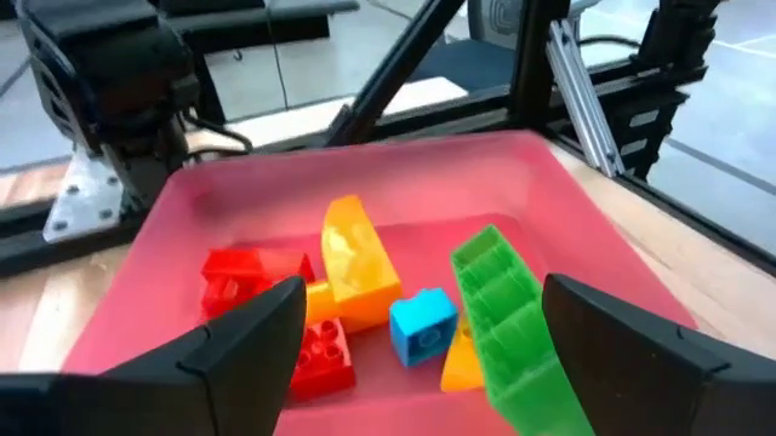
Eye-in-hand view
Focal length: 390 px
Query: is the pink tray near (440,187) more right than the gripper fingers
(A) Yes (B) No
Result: (A)
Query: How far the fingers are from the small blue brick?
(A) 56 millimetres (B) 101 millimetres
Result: (B)
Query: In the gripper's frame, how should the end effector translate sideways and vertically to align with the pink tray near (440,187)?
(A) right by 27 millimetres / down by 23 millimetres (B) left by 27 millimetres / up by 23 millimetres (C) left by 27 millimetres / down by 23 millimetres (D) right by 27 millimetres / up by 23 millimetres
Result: (A)
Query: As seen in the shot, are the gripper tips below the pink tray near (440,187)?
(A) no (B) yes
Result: (B)
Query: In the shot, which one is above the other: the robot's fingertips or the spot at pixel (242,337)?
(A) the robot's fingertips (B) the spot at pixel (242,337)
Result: (A)
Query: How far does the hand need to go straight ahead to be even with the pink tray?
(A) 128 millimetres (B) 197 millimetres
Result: (B)
